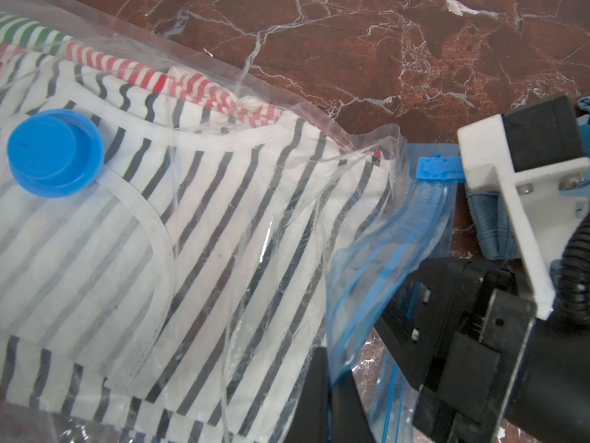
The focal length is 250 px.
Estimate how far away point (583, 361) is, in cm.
9.2
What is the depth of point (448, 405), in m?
0.10
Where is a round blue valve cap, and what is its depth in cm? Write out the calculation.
Position in the image: (54, 153)
Endpoints: (45, 110), (67, 196)
Size in the image = √((67 - 45)² + (196 - 110)²) = 89 px
Actual size ≈ 5.5 cm
Distance = focal length × actual size / size in the image = 250 × 5.5 / 89 = 15.4 cm
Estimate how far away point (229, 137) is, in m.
0.19
